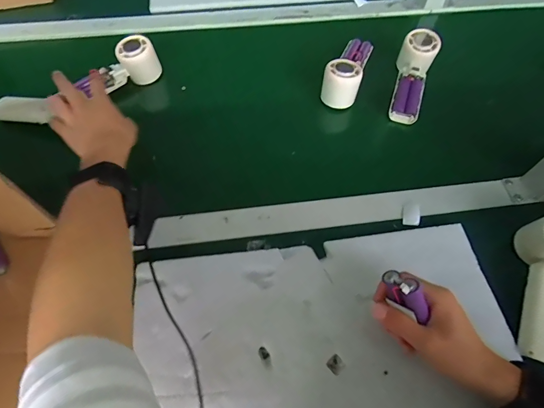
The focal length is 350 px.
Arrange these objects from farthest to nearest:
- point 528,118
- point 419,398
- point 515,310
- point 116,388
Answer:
point 528,118, point 515,310, point 419,398, point 116,388

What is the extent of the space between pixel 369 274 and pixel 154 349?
0.25 m

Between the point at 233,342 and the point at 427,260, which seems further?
the point at 427,260

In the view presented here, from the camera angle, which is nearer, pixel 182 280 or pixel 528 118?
pixel 182 280

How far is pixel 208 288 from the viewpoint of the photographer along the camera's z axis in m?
0.39

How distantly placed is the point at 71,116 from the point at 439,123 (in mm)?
878

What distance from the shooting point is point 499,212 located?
461 millimetres

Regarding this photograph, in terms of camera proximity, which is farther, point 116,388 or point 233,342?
point 233,342

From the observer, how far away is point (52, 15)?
66.4 cm

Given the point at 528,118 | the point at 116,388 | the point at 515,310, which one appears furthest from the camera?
the point at 528,118

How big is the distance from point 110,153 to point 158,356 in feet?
0.75

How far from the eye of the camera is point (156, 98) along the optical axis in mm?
592

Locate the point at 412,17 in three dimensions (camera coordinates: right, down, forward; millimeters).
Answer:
(254, -337, 625)

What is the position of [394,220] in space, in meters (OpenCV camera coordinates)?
(0.161, 0.022, 0.452)

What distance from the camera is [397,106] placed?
0.54 meters

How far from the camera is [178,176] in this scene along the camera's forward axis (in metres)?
0.61

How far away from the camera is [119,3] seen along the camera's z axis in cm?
67.7

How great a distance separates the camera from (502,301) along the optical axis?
15.19 inches

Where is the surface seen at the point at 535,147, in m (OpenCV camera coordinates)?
(0.599, -0.130, 0.785)

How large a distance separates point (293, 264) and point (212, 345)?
0.12 m

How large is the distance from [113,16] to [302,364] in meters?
0.69

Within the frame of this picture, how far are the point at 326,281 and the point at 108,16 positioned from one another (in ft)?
2.09

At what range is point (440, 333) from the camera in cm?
31.3
